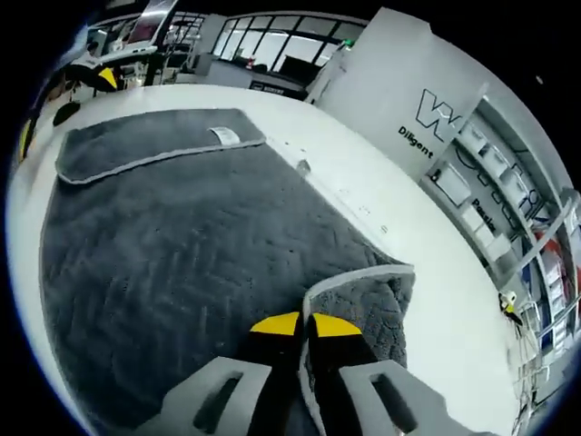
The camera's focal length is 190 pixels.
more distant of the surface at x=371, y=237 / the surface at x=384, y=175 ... The surface at x=384, y=175.
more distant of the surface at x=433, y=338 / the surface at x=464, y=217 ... The surface at x=464, y=217.
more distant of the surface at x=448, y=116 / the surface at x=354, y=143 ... The surface at x=448, y=116.
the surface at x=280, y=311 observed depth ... 124 mm.
